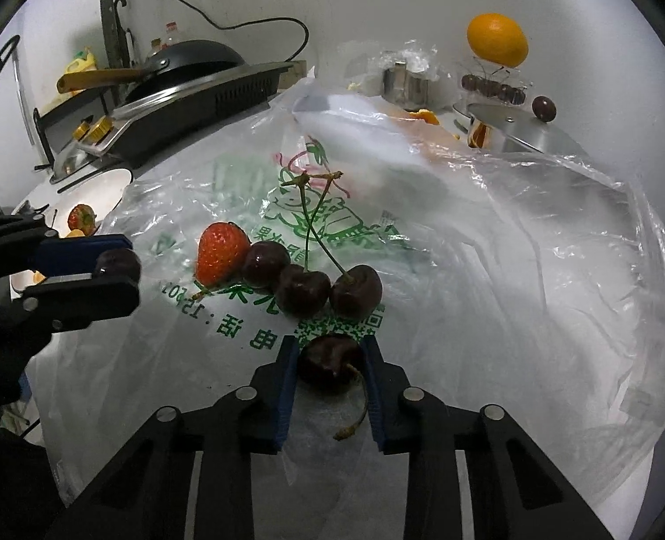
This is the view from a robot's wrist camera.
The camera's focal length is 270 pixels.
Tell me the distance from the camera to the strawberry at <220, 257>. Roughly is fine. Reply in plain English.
The strawberry at <220, 257> sits about 15 cm away.
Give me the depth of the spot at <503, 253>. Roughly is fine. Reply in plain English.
About 15 cm from the camera.
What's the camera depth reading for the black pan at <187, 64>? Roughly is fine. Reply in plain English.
I'd estimate 35 cm.
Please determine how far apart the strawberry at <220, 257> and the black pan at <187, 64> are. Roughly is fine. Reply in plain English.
About 49 cm apart.
